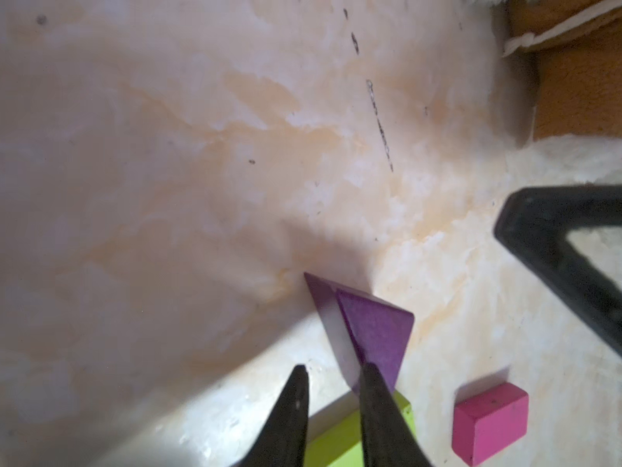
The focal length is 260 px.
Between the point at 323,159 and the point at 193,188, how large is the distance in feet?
0.174

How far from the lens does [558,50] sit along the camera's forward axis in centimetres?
14.7

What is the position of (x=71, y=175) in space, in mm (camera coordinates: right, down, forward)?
(-70, -16, 84)

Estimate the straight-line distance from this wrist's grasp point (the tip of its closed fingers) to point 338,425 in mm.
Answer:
46

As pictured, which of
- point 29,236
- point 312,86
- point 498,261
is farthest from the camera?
point 498,261

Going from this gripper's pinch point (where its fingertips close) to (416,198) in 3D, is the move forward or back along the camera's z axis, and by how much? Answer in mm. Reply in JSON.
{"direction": "forward", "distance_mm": 43}

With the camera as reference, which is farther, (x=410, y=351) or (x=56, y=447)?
(x=410, y=351)

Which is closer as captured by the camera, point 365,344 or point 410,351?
point 365,344

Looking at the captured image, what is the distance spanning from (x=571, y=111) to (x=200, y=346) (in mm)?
221

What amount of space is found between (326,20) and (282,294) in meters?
0.112

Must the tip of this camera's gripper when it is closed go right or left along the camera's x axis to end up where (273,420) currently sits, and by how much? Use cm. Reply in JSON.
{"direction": "left", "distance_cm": 1.8}

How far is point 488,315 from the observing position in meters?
0.171

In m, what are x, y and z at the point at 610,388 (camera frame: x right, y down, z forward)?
(0.344, 0.166, 0.273)

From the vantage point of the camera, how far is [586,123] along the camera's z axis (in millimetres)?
132

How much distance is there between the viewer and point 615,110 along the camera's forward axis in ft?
0.413

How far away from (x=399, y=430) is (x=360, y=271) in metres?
0.069

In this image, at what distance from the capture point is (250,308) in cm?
10.7

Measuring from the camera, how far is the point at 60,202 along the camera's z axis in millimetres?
83

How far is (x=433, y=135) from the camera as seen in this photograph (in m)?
0.141

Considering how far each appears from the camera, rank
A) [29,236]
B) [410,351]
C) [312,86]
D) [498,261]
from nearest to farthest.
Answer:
[29,236] → [312,86] → [410,351] → [498,261]

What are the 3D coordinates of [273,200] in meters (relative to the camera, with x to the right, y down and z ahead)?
(-0.015, -0.012, 0.108)

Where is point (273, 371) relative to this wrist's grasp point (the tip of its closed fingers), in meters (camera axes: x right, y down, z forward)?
(-0.024, 0.004, 0.017)

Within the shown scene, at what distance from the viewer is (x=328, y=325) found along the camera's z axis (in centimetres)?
11.3

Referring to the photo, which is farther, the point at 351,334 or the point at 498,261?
the point at 498,261

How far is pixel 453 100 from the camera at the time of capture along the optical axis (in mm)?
146

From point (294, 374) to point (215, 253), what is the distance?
49 mm

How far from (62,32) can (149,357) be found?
9.6cm
